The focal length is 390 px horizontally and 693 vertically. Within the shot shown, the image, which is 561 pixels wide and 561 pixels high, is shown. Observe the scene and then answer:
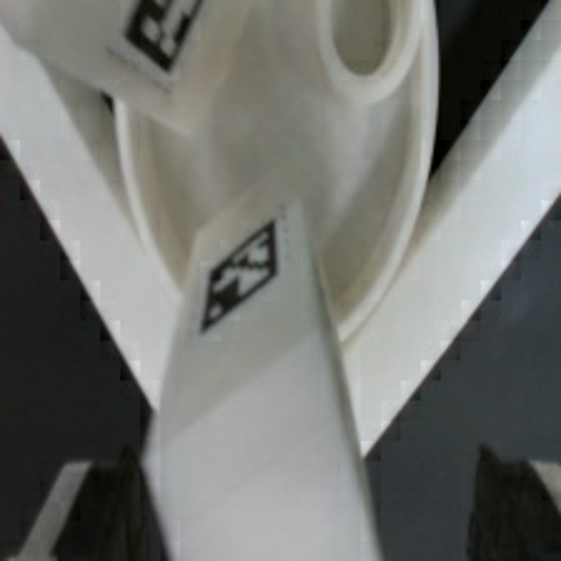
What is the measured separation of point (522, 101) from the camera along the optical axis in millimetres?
119

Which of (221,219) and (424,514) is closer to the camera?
(221,219)

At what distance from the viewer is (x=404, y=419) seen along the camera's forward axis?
0.166 m

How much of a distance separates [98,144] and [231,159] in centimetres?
4.5

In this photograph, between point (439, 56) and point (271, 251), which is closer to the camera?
point (271, 251)

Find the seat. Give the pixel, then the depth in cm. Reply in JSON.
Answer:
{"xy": [276, 151], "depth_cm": 14.6}

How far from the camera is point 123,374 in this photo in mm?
171

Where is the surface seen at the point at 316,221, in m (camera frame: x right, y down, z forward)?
(0.012, -0.011, 0.148)

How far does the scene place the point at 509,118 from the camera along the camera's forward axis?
12.1 centimetres

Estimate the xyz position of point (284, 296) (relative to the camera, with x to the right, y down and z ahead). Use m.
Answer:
(0.000, 0.002, 0.081)

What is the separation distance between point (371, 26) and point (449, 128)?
37 millimetres

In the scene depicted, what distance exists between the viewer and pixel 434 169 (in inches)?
5.87

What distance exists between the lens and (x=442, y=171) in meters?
0.141

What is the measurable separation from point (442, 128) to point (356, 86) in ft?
0.141

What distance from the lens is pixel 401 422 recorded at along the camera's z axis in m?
0.166

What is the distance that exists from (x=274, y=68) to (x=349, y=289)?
52 millimetres

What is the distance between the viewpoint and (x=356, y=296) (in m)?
0.135

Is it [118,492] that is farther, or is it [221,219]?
[221,219]
